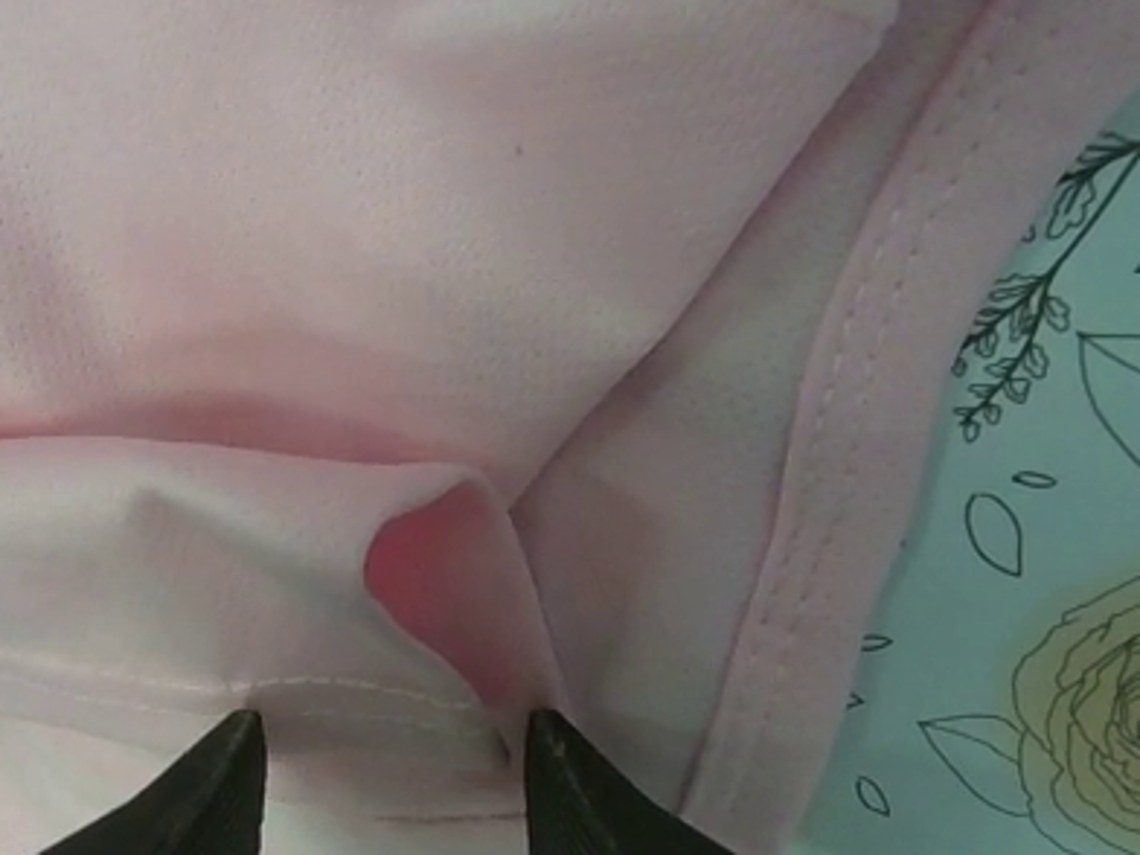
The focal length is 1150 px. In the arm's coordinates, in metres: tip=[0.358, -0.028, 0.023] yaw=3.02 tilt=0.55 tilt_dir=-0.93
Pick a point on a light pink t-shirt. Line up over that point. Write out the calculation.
Light pink t-shirt: pixel (53, 170)
Spot straight below the gripper: (391, 735)
Error right in the image: about -0.044 m
Error up in the image: about 0.068 m
Image right, in the arm's axes = (cos(yaw), sin(yaw)) = (cos(3.02), sin(3.02)) = (-0.993, 0.121)
Image up, in the arm's axes = (-sin(yaw), cos(yaw)) = (-0.121, -0.993)
Move = error right * image right + error up * image up = -0.044 * (-0.993, 0.121) + 0.068 * (-0.121, -0.993) = (0.035, -0.073) m
New position = tip + move = (0.358, -0.028) + (0.035, -0.073) = (0.393, -0.101) m
Distance to move = sqrt(0.035^2 + (-0.073)^2) = 0.081 m
Lined up already (within 0.02 m)? 0.081 >= 0.02, so no
